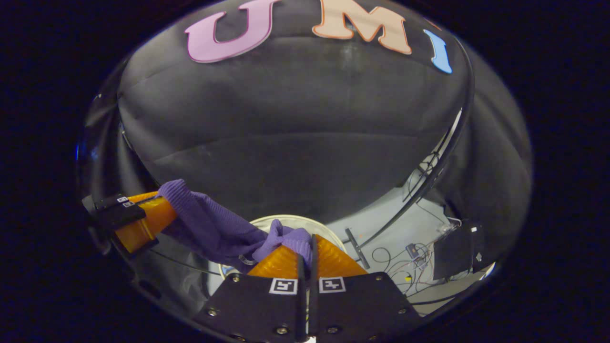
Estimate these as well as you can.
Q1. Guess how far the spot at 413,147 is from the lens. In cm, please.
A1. 55.0 centimetres.

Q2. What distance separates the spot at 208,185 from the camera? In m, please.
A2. 0.529 metres.

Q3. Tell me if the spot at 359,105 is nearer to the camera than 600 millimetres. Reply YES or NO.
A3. YES.

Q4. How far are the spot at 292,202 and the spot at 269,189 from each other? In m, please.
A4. 0.145 metres.

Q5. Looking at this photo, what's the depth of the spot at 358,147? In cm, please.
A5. 51.0 centimetres.

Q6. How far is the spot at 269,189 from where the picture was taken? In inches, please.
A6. 23.7 inches.

